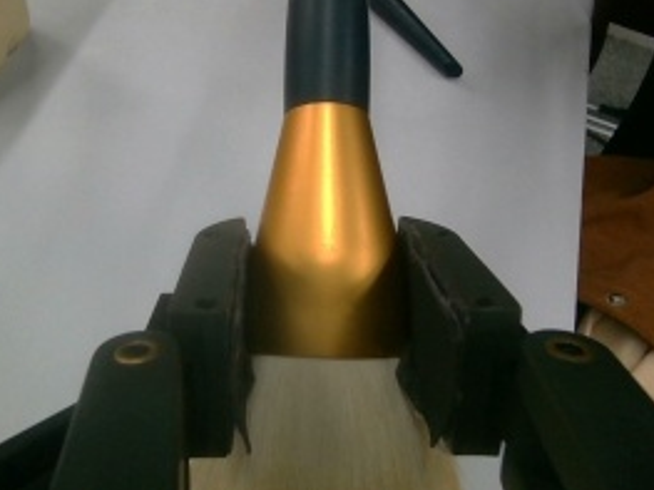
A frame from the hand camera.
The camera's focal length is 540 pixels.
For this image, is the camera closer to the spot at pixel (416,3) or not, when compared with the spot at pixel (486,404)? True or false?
false
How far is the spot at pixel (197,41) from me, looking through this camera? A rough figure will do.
approximately 28 cm
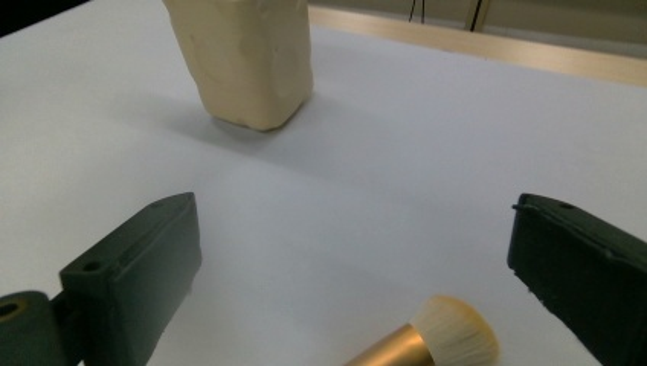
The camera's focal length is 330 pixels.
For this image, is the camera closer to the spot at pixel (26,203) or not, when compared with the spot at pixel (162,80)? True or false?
true
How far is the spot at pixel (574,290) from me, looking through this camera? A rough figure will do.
approximately 7 cm
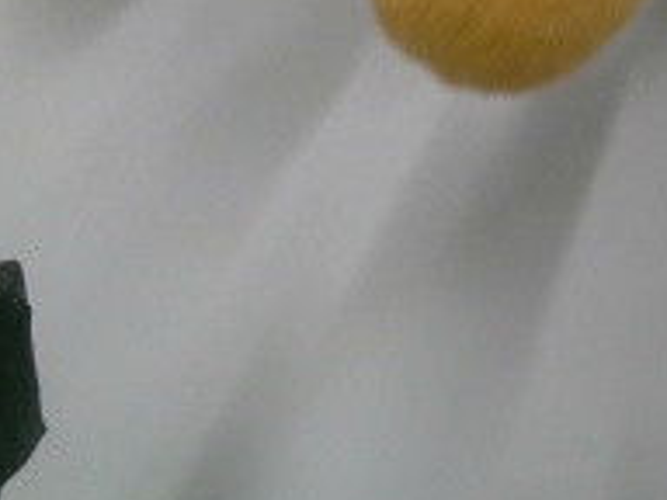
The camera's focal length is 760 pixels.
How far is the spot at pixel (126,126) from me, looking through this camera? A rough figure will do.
approximately 21 cm
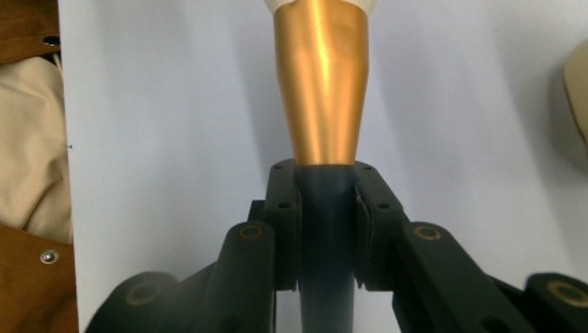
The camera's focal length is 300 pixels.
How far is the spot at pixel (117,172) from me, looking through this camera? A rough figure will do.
approximately 18 cm
